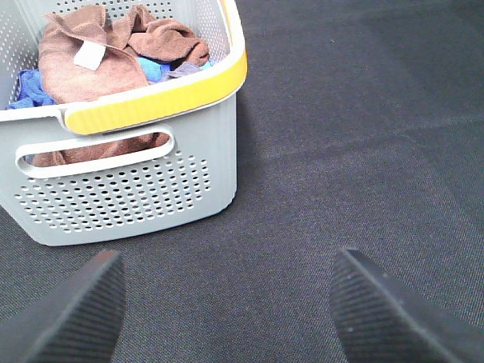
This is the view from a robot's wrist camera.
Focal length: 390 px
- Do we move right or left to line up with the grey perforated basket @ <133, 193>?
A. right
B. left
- B
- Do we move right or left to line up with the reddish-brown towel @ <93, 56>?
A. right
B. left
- B
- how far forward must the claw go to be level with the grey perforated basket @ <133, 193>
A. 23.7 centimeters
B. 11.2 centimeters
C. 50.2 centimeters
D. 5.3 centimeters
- A
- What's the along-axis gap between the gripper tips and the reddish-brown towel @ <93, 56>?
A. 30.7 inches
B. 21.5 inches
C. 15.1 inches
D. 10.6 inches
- C
